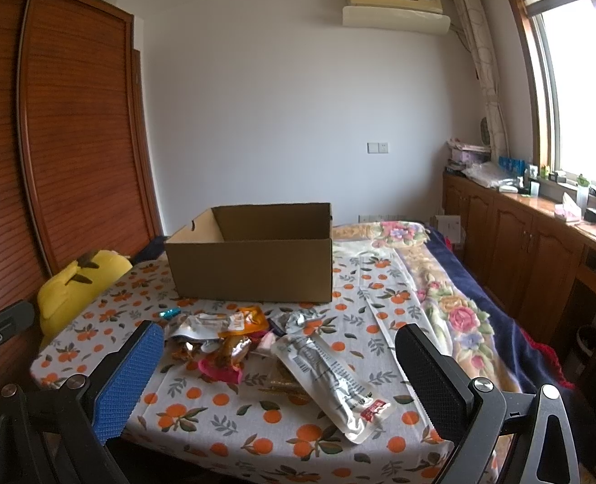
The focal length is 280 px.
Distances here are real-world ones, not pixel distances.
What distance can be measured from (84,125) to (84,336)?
2.967 ft

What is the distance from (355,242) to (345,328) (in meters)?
1.017

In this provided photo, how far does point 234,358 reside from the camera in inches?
13.18

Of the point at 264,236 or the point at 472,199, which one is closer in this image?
the point at 264,236

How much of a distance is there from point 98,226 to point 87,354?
79.8 cm

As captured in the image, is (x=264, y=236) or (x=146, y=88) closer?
(x=264, y=236)

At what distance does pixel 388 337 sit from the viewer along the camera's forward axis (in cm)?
39.0

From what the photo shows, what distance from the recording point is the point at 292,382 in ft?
0.986

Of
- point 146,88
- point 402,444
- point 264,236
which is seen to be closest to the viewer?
point 402,444

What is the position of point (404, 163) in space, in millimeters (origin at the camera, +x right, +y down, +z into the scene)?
(875, -638, 2114)

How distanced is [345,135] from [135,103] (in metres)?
1.526

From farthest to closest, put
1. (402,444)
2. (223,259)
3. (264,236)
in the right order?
(264,236)
(223,259)
(402,444)

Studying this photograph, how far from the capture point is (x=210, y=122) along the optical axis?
2054mm

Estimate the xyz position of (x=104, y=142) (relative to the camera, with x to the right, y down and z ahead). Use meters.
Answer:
(-0.838, -0.441, 0.953)

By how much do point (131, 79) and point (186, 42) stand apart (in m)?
1.125

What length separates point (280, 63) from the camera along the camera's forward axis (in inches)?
73.28

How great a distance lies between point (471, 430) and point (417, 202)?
241.4 centimetres

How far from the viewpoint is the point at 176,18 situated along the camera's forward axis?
1678 millimetres

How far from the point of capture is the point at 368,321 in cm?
43.0

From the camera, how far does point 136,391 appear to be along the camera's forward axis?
0.076 m

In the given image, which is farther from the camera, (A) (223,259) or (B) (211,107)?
(B) (211,107)

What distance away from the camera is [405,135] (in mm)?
2027

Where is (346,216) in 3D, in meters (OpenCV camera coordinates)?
(0.410, -0.211, 2.308)
